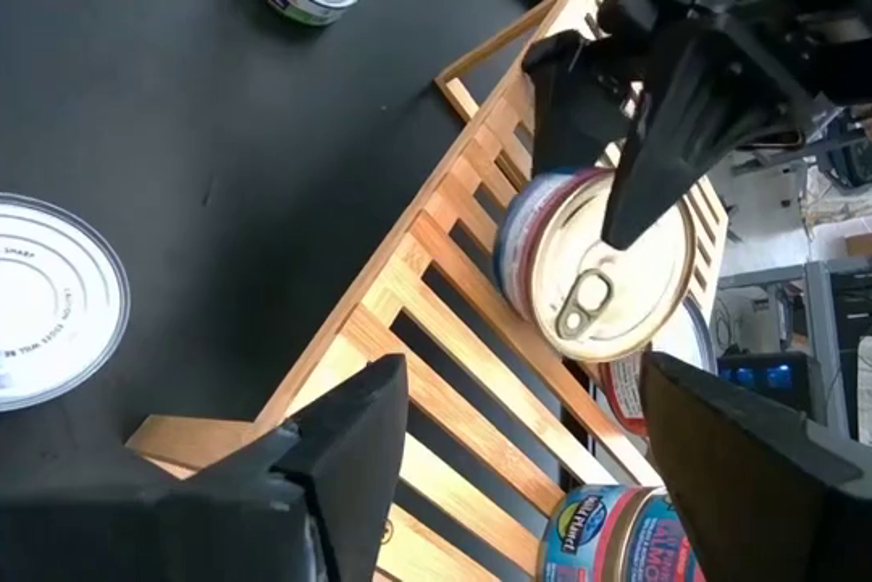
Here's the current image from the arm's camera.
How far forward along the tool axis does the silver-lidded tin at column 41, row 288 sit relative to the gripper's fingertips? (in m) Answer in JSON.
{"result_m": 0.106}
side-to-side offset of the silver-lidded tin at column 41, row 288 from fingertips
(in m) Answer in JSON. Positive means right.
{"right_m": -0.187}
